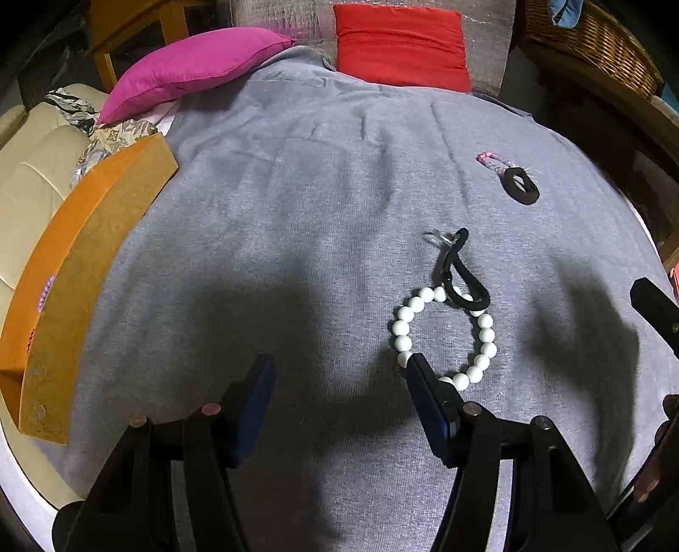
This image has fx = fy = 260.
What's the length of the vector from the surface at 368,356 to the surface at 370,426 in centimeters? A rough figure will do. 4 cm
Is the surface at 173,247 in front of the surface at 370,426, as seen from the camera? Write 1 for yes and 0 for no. 0
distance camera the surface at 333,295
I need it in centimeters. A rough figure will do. About 17 cm.
